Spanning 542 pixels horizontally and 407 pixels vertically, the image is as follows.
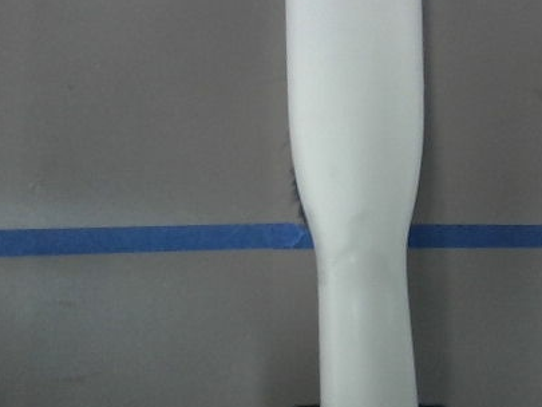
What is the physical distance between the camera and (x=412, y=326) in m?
0.246

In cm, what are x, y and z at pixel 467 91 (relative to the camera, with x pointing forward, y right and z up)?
(26.4, 8.5, 4.8)

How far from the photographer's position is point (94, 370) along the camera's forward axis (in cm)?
23.3

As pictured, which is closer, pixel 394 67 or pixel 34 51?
pixel 394 67

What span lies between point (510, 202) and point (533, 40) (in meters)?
0.075

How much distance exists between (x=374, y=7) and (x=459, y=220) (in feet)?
0.367

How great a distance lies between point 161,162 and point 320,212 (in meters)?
0.094

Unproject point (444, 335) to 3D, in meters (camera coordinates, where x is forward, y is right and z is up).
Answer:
(0.247, 0.071, -0.054)

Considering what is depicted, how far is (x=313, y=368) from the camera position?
0.240 meters

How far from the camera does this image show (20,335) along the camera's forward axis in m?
0.232

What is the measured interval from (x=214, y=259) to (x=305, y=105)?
0.087 meters

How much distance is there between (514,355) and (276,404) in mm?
101

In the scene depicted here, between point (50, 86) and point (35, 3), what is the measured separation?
33 millimetres

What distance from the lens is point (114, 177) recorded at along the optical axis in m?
0.243

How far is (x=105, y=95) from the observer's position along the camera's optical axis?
24.8cm

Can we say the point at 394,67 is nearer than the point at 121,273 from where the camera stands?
Yes

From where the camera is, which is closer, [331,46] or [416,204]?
[331,46]

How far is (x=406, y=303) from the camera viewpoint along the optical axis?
16.6 cm

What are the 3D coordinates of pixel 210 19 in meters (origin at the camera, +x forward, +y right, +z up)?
(0.256, -0.024, 0.074)

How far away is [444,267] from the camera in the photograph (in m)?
0.251

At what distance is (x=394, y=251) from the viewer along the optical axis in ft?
0.550
